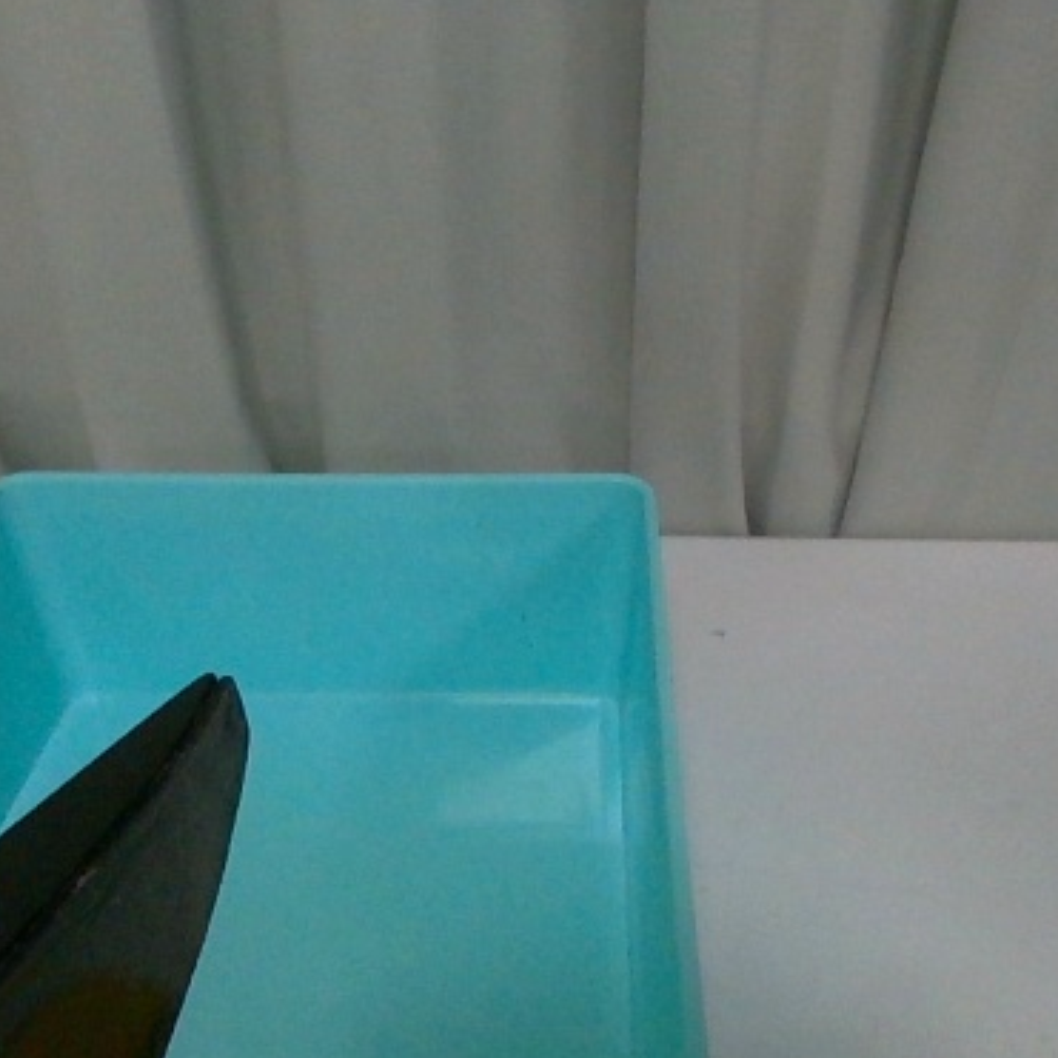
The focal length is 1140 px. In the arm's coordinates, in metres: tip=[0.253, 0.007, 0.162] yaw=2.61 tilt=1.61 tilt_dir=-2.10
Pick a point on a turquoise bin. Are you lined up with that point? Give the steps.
Turquoise bin: pixel (454, 919)
Going straight down, the gripper lands: below the image
Gap right in the image: about -0.046 m
Gap up in the image: about 0.176 m
Image right, in the arm's axes = (cos(yaw), sin(yaw)) = (cos(2.61), sin(2.61)) = (-0.862, 0.507)
Image up, in the arm's axes = (-sin(yaw), cos(yaw)) = (-0.507, -0.862)
Move = gap right * image right + gap up * image up = -0.046 * (-0.862, 0.507) + 0.176 * (-0.507, -0.862) = (-0.050, -0.175) m
Target = tip + move = (0.253, 0.007) + (-0.050, -0.175) = (0.203, -0.168) m
Length of the move = sqrt((-0.050)^2 + (-0.175)^2) = 0.182 m
Lined up (within 0.02 m)? 0.182 >= 0.02, so no
